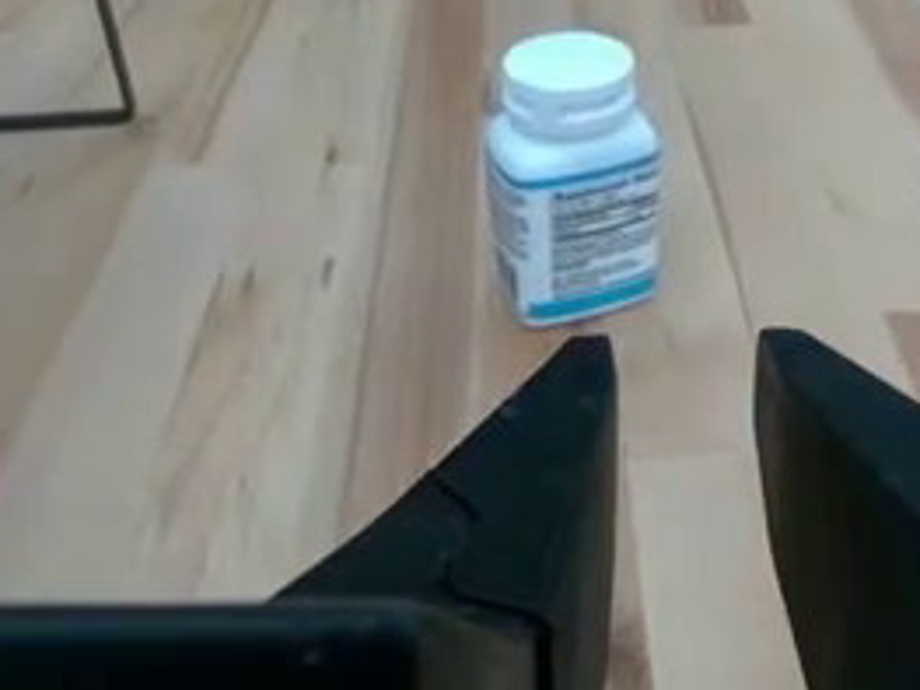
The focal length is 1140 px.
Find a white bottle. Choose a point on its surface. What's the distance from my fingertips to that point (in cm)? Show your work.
Where the fingertips would meet: pixel (682, 385), depth ≈ 11.0 cm
White bottle: pixel (571, 127), depth ≈ 32.9 cm
Forward = object depth - fingertip depth = 32.9 - 11.0 = 21.9 cm
Right of the fingertips ≈ -1.2 cm
Down from the fingertips ≈ -3.6 cm
Distance = √(forward² + right² + down²) = √(21.9² + (-1.2)² + (-3.6)²) = 22.2 cm
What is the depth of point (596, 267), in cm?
35.5
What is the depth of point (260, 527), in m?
0.30
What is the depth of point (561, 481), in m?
0.07
